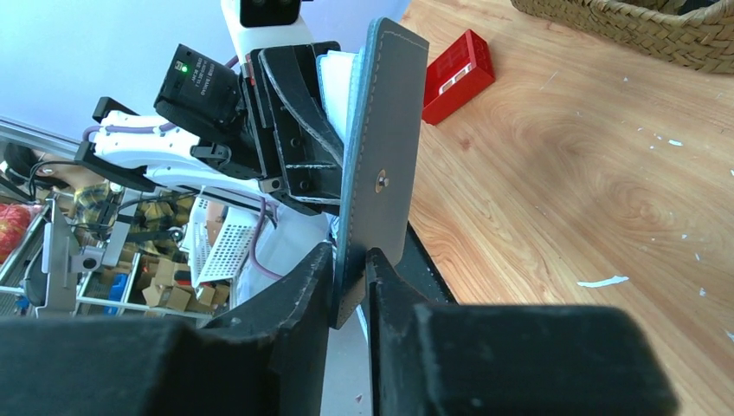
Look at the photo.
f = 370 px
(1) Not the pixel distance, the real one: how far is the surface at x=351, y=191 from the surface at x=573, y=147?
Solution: roughly 262 mm
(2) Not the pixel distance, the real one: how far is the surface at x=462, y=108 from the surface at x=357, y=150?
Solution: roughly 356 mm
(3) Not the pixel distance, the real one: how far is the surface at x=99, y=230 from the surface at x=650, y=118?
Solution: roughly 921 mm
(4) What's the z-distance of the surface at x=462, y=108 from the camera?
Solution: Roughly 444 mm from the viewpoint.
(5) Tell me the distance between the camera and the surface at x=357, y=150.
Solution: The depth is 125 mm.
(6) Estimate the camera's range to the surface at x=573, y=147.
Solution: Looks like 311 mm.
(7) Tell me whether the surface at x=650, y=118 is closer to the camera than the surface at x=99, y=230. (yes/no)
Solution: Yes
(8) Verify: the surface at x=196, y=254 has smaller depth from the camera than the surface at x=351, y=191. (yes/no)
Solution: No
